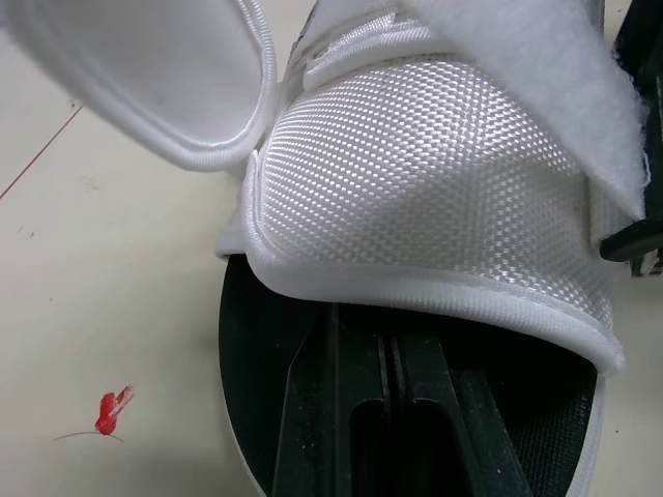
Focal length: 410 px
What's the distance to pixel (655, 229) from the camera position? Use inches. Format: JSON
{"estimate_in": 2.5}
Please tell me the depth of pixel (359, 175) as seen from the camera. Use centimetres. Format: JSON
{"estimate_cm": 7.2}
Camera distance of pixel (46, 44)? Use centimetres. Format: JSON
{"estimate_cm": 7.0}
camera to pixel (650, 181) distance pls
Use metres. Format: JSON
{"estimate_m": 0.067}
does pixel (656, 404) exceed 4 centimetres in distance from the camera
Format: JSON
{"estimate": true}
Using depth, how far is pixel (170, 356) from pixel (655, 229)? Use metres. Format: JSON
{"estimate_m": 0.112}
